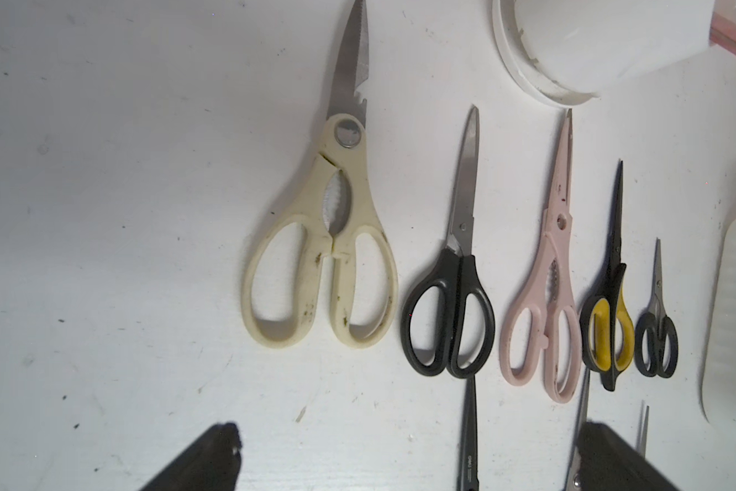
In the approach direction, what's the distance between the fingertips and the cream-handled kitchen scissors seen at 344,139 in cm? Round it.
approx. 14 cm

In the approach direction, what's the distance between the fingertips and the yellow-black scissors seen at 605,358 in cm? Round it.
approx. 16 cm

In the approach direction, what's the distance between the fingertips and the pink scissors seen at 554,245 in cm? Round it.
approx. 18 cm

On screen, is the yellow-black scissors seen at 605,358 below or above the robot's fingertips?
above

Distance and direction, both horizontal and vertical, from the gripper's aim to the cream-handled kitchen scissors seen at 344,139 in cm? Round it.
4 cm left; 4 cm up

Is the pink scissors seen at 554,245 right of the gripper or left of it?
right

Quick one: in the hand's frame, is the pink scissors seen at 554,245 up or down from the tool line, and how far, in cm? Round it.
5 cm down

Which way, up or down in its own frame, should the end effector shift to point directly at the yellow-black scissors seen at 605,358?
down

